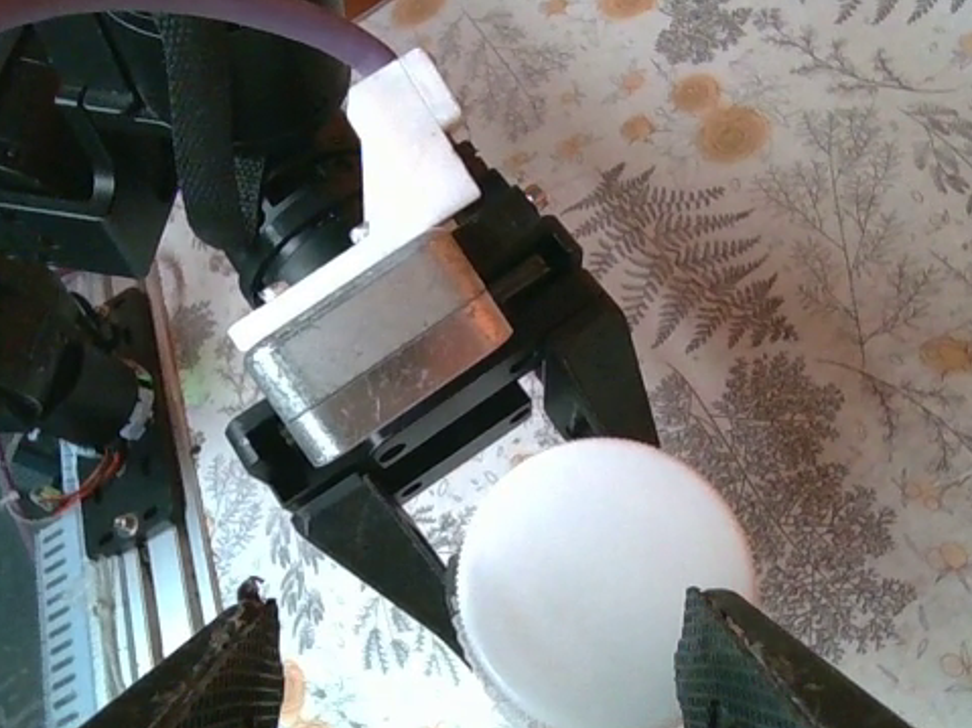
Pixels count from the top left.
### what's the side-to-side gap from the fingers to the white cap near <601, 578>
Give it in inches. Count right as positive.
0.6

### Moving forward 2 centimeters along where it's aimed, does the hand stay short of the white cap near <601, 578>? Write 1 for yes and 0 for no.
0

